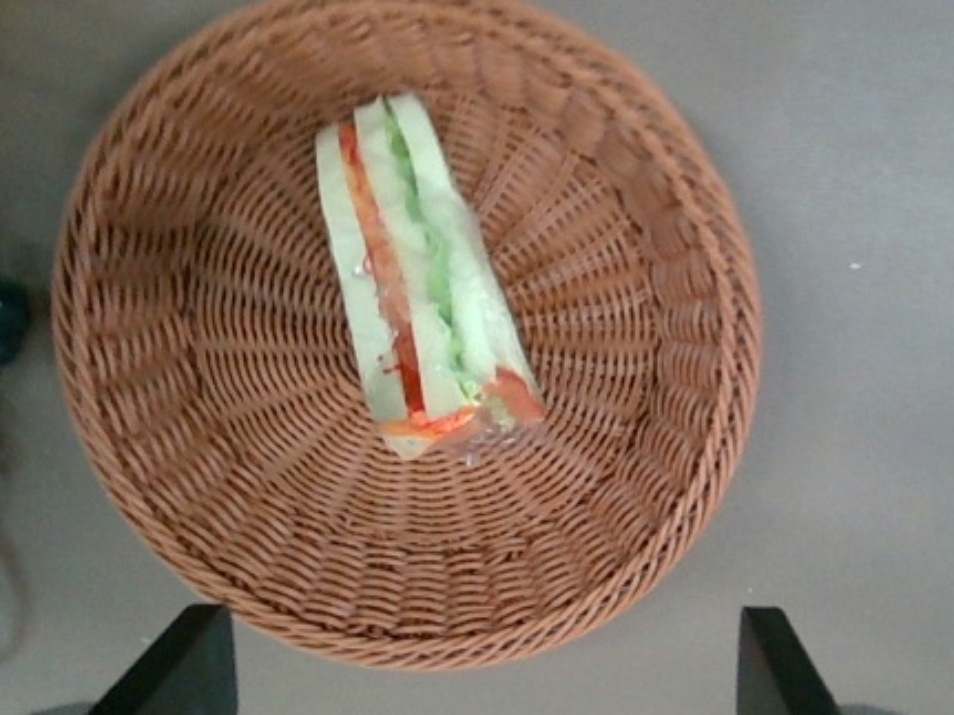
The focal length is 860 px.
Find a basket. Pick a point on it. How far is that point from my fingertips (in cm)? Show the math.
Where the fingertips would meet: at (493, 618), depth: about 16.3 cm
Basket: at (594, 534), depth: about 39.5 cm
Forward = object depth - fingertip depth = 39.5 - 16.3 = 23.2 cm
Right of the fingertips: about 2.9 cm
Down from the fingertips: about 3.5 cm
Straight-line distance = sqrt(forward^2 + right^2 + down^2) = sqrt(23.2^2 + 2.9^2 + 3.5^2) = 23.6 cm
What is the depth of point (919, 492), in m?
0.415
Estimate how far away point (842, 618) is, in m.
0.433
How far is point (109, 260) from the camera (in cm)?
35.8
